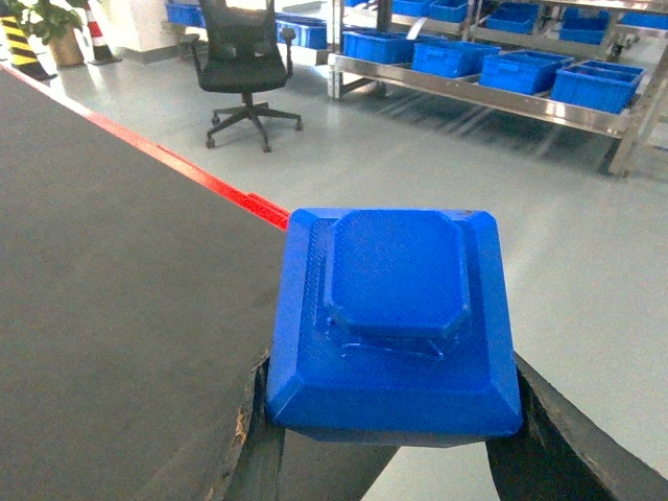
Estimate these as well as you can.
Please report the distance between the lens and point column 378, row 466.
340 millimetres.
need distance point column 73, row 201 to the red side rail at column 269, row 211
308 millimetres.
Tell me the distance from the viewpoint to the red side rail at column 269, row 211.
627 millimetres.
